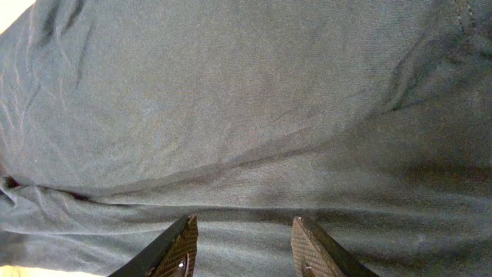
1. The dark garment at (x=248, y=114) — how much sideways and how much up or down to line up?
A. 0.1 inches right, 0.8 inches up
B. 0.1 inches right, 0.8 inches down
A. 0.1 inches right, 0.8 inches up
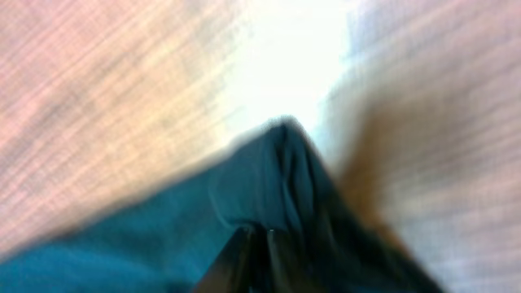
2. The dark garment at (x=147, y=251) — how much sideways and how much up or down to line up?
A. 2.3 inches left, 1.5 inches up
B. 2.3 inches left, 1.5 inches down
C. 2.3 inches right, 1.5 inches up
D. 2.3 inches right, 1.5 inches down
B. 2.3 inches left, 1.5 inches down
